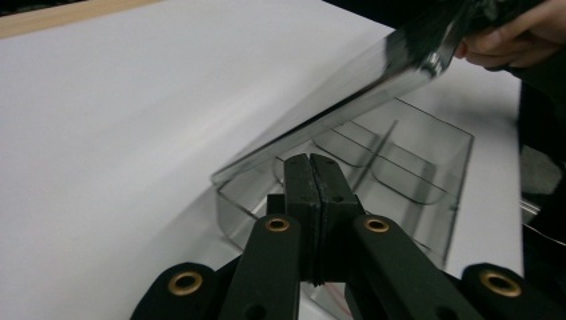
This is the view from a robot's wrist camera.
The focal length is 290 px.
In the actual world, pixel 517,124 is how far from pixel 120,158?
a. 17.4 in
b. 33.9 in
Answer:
a
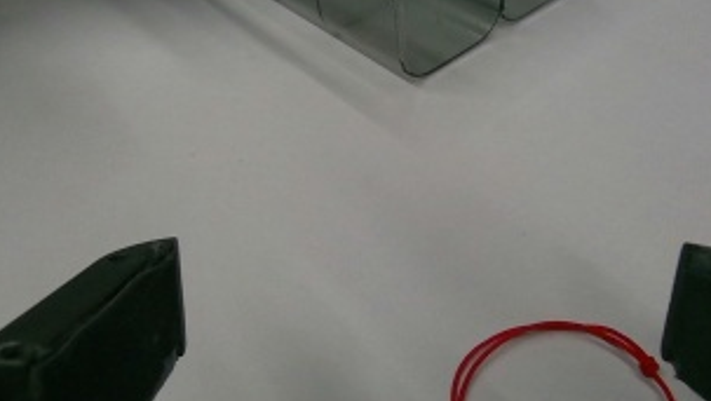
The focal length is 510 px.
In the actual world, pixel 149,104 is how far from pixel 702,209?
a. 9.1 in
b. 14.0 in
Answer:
a
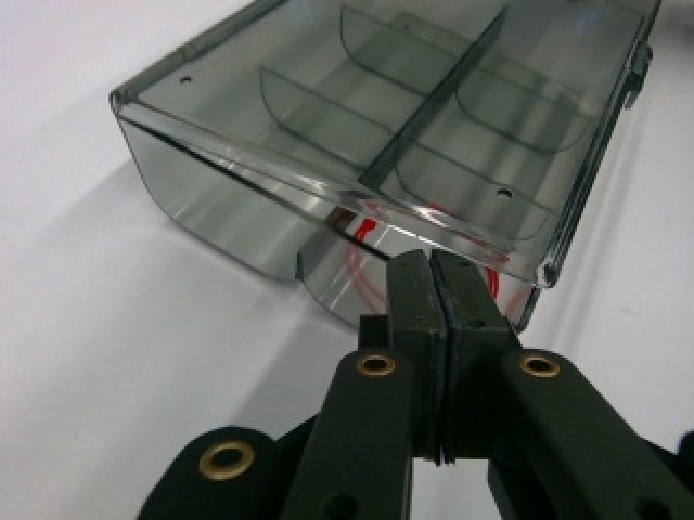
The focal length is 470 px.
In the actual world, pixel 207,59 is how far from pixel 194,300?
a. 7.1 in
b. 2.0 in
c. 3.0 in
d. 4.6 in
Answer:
c
